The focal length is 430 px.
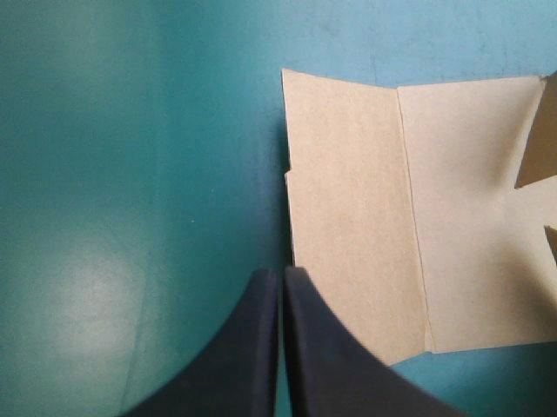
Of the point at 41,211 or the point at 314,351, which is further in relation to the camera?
the point at 41,211

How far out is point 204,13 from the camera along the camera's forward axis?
0.308 m

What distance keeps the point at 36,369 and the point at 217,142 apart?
7.37 inches

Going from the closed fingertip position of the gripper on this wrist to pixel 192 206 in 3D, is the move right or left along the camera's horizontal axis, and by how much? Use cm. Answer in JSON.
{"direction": "left", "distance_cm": 5.8}

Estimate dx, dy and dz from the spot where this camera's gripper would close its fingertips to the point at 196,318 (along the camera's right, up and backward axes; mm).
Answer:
(-54, -56, -167)

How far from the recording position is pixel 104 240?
0.948 ft

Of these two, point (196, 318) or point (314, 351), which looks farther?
point (196, 318)

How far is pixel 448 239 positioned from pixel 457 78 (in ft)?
0.373

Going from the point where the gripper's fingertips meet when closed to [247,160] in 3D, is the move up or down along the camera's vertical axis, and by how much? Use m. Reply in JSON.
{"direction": "up", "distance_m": 0.050}

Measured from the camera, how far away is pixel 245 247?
29.2 cm

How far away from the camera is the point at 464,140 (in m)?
0.297

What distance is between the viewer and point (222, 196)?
0.294m

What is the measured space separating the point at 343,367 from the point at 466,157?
0.259 meters

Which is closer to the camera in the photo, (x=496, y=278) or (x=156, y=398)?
(x=156, y=398)

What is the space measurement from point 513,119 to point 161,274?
26.2 centimetres

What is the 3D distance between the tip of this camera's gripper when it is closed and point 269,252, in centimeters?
17.2

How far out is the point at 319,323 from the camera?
3.40 inches

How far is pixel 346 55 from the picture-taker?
0.307 m

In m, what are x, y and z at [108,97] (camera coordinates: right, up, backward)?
(-0.116, 0.062, -0.300)

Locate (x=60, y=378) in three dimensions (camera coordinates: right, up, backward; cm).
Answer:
(-13.7, -12.3, -27.8)

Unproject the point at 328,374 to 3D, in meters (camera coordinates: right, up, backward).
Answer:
(0.008, -0.030, -0.069)

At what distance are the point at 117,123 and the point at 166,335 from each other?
147mm

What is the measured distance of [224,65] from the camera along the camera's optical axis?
11.99 inches

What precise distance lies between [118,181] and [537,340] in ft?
0.971

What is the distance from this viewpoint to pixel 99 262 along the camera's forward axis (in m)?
0.287
